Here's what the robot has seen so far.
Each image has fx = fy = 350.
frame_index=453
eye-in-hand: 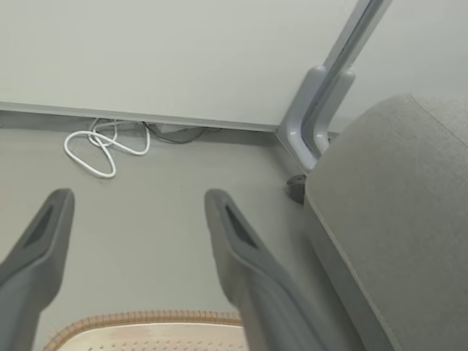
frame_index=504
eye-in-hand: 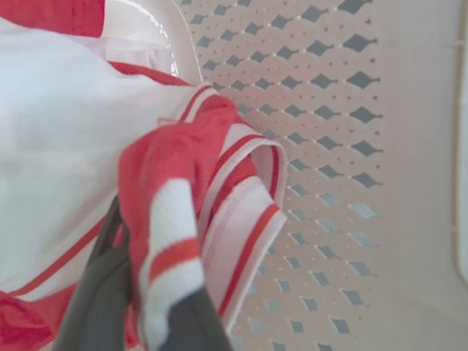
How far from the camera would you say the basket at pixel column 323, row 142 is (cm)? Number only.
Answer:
15.5
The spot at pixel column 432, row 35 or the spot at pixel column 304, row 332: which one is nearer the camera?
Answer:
spot at pixel column 432, row 35
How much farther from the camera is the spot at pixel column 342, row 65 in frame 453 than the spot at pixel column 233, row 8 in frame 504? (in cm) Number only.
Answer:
66.8
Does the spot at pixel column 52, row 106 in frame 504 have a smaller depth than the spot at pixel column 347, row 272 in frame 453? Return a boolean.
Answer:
true
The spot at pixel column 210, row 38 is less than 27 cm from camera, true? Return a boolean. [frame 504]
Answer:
true
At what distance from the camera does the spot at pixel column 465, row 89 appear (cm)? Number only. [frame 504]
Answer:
11.1
